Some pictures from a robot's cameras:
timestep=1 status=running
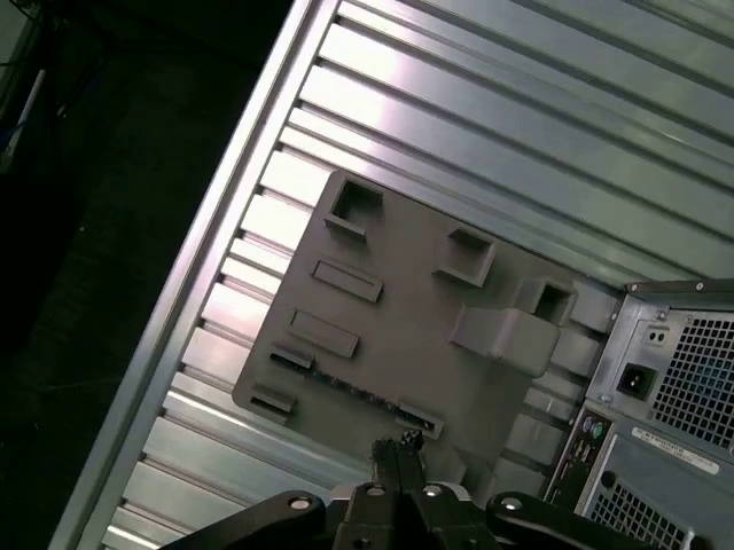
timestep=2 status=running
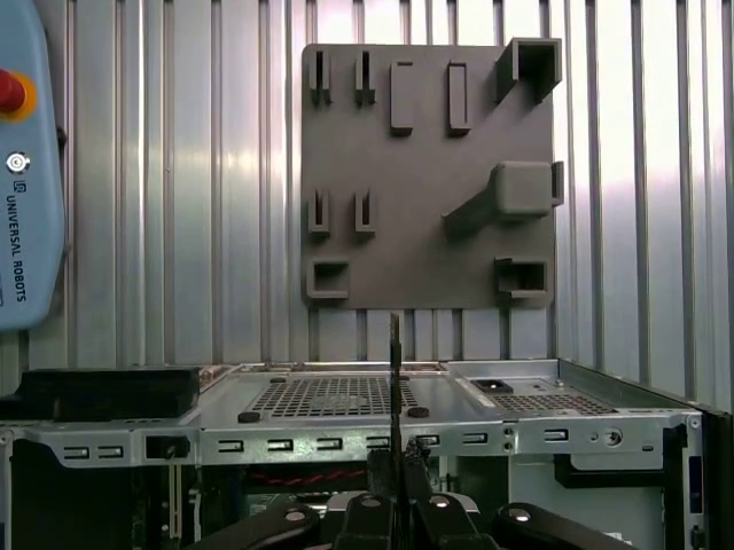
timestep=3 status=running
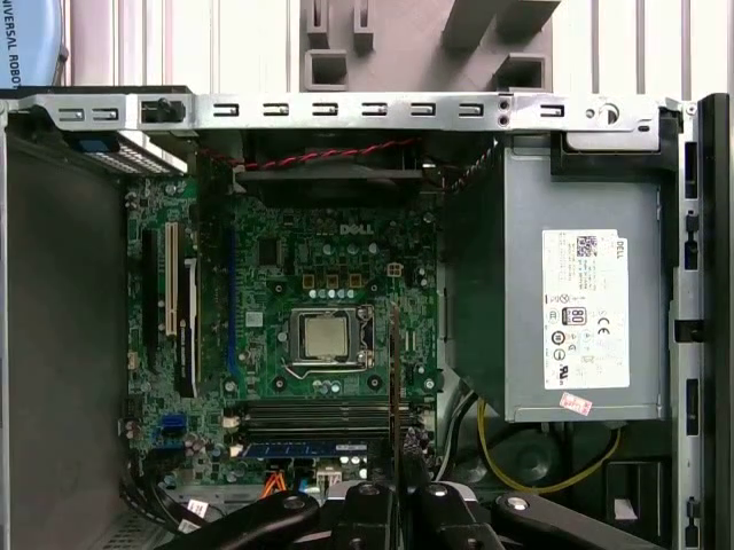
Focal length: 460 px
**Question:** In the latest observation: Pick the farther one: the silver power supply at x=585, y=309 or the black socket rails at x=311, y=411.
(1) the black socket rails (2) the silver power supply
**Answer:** 1

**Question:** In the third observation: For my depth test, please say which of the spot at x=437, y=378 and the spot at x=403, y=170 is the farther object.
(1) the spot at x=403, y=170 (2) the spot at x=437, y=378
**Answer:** 2

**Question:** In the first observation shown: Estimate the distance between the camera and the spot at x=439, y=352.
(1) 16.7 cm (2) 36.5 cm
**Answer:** 2

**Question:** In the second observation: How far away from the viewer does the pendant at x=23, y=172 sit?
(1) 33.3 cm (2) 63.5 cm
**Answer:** 1

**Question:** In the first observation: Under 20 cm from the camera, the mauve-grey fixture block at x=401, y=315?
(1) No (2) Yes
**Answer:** 1

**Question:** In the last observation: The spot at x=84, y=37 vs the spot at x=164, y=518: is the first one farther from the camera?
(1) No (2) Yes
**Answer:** 2

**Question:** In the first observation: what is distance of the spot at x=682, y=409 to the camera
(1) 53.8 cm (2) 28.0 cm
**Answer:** 2

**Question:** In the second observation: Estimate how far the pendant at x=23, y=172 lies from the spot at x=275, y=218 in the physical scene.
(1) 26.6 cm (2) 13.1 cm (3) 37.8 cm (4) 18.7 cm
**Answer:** 4

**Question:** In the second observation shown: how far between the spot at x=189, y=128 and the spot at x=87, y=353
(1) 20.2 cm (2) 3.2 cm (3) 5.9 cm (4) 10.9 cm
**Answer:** 1

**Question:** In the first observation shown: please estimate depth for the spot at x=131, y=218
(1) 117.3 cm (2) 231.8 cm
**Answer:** 1

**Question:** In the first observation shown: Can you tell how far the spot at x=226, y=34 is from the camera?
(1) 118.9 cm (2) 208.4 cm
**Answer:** 1

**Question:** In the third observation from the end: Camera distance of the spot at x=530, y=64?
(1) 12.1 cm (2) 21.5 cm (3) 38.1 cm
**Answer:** 3

